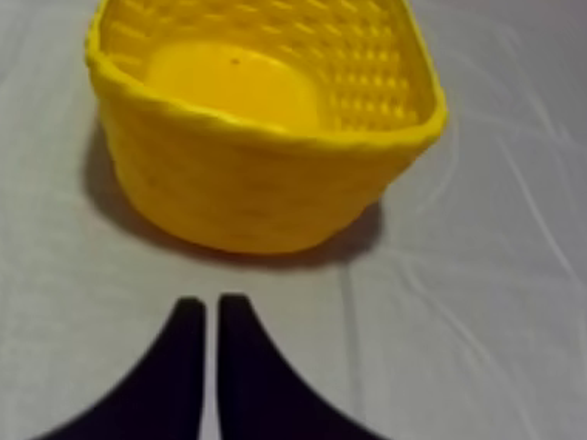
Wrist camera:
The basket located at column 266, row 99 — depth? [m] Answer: 0.420
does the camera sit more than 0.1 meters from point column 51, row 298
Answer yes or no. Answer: Yes
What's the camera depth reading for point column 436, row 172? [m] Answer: 0.432
